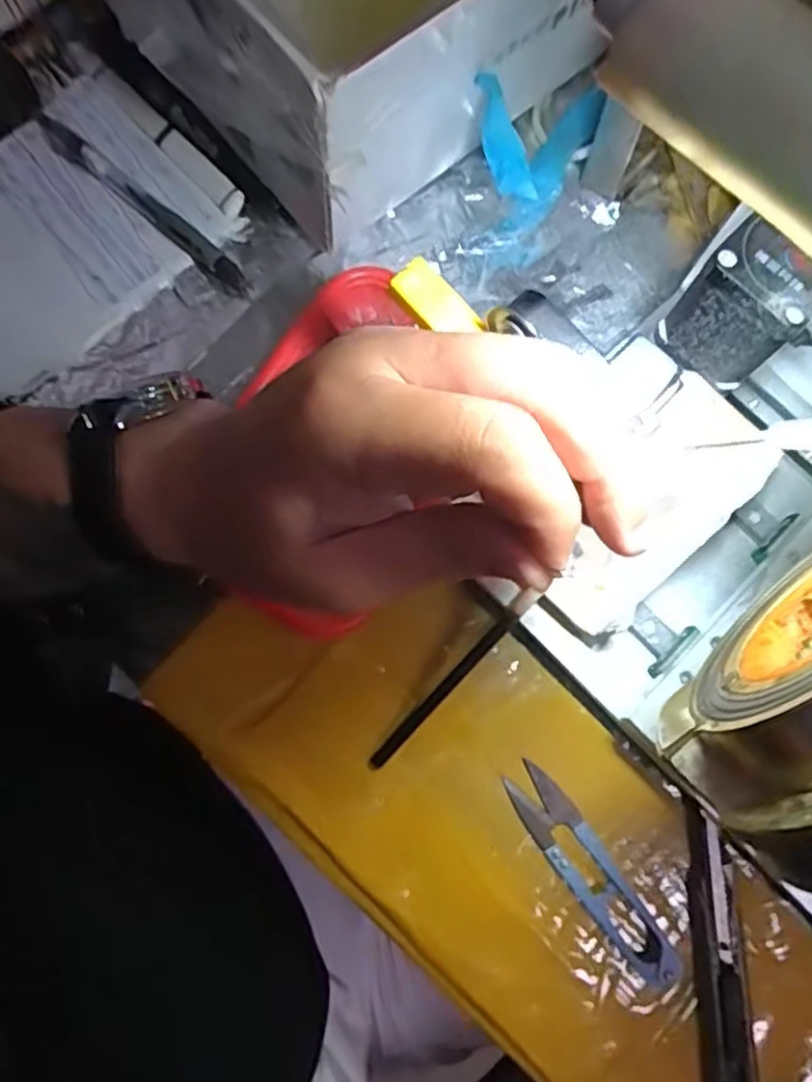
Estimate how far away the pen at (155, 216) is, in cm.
36.0
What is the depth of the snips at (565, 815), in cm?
30.3
